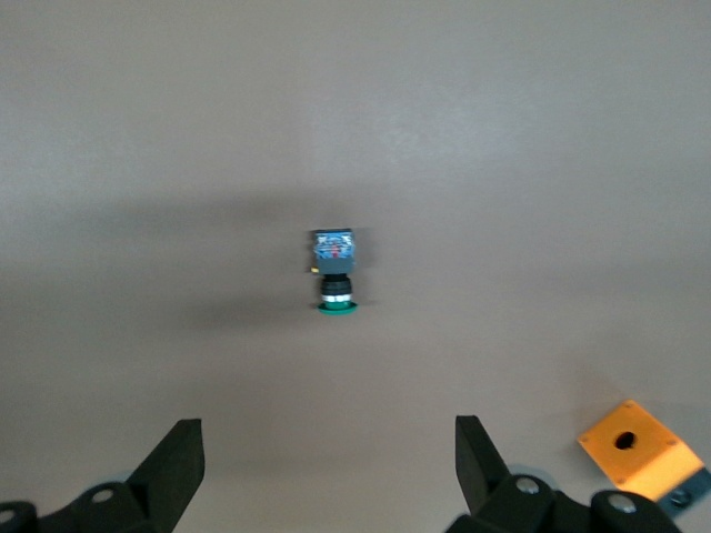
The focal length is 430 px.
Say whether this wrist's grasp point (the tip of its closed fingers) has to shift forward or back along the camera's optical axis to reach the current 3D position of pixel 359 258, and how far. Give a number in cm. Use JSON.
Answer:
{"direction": "forward", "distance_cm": 25.0}

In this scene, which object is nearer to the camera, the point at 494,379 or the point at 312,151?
the point at 312,151

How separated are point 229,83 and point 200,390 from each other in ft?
0.983

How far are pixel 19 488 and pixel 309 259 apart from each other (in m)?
0.407

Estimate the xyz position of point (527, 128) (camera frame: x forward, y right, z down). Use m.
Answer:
(0.388, 0.153, -0.127)

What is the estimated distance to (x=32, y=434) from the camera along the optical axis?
44.8 cm

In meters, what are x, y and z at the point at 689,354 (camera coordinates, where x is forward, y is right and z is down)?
(0.442, 0.343, 0.090)

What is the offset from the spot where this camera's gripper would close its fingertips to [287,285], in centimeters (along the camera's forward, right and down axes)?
(25.5, -5.8, -4.3)

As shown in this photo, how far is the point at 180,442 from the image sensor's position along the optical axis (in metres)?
0.131

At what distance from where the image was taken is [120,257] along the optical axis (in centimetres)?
40.9

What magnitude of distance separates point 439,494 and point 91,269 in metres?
0.433

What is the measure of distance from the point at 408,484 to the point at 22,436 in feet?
1.357

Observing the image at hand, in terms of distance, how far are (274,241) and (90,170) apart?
17.9cm

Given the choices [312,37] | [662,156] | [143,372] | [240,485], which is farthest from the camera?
[240,485]

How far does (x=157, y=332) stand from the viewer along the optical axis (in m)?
0.426

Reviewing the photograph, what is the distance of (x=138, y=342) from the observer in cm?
42.8

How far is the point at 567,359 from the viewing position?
1.445ft

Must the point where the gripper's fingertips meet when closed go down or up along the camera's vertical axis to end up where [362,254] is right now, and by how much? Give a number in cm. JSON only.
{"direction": "up", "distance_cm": 7.3}

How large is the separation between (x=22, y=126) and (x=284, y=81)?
0.238m

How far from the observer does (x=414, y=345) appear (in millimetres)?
435

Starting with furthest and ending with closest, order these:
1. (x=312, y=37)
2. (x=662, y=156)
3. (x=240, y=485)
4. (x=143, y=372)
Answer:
(x=240, y=485) → (x=143, y=372) → (x=662, y=156) → (x=312, y=37)

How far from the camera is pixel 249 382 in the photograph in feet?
1.444

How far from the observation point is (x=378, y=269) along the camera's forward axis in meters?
0.416

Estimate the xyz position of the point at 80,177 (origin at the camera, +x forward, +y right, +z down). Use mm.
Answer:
(391, -255, -84)

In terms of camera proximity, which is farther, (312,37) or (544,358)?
(544,358)

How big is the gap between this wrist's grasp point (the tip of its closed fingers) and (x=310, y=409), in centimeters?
30.0

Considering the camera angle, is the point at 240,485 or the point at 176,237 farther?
the point at 240,485
